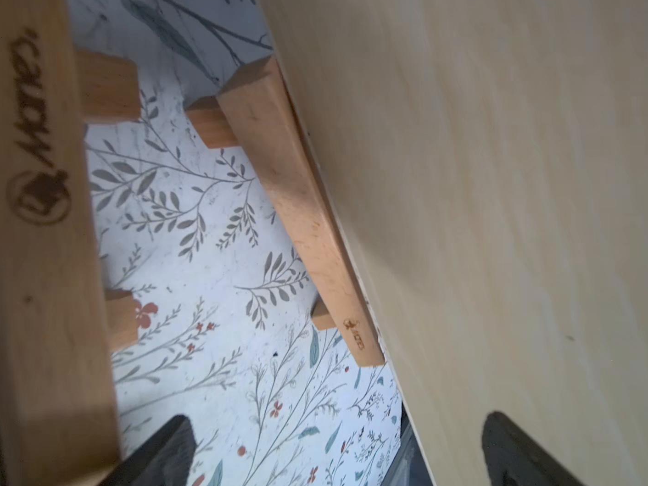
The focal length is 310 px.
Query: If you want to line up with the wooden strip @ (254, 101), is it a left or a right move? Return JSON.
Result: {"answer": "left"}
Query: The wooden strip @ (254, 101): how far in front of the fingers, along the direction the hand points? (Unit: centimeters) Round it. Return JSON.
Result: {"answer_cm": 5}
